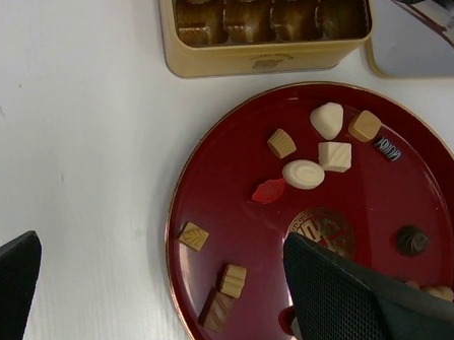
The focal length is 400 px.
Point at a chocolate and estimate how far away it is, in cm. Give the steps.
Position in the image: (411, 241)
Endpoints: (412, 225), (412, 256)
Apparent size = 256 - 225 = 31 px
Real size ≈ 2.9 cm
Depth = focal length · real size / apparent size = 400 · 2.9 / 31 = 37.4 cm
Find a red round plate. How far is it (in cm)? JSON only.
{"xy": [420, 190], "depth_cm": 39.2}
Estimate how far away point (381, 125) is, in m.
0.391
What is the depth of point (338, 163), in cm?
37.0
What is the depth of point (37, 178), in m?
0.355
